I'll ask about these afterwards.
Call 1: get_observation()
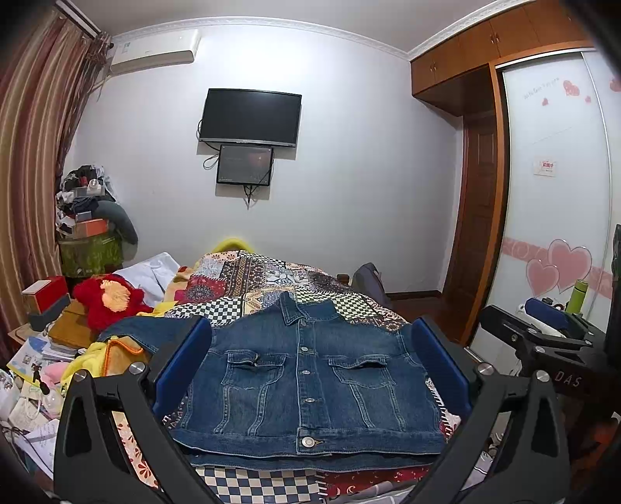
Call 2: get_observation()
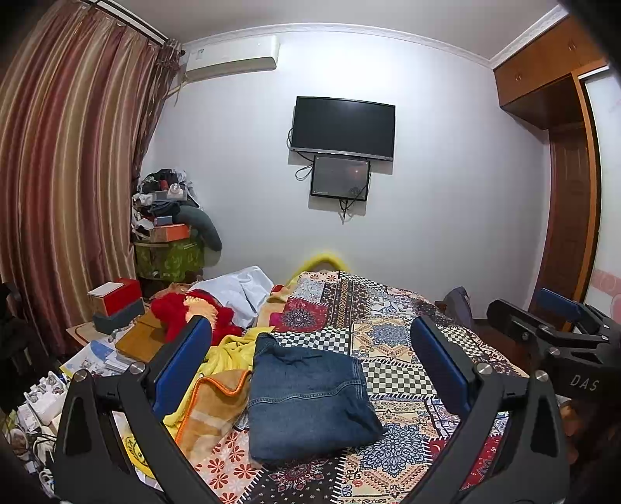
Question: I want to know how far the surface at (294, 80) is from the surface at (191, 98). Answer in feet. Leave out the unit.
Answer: 3.1

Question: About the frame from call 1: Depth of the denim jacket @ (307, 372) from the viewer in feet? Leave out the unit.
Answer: 1.4

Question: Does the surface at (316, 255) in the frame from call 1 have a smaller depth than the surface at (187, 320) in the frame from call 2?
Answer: no

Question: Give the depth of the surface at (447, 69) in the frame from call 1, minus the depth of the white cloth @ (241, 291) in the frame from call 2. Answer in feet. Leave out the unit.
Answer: 0.8

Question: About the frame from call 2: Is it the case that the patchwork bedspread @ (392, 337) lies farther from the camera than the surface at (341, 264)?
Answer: no

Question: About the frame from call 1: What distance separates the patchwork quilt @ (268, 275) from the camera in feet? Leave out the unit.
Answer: 3.3

